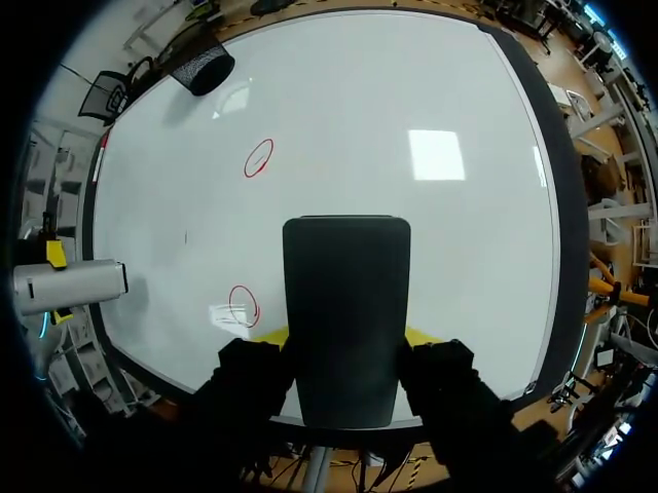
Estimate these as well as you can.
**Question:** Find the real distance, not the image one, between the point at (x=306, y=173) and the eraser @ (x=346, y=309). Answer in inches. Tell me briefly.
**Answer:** Approximately 5.9 inches.

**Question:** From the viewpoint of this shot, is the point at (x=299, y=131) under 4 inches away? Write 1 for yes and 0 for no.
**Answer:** 0

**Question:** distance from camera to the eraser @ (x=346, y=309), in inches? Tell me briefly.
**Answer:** Around 3.3 inches.

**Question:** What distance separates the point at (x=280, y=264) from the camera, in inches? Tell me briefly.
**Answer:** 7.8 inches or so.

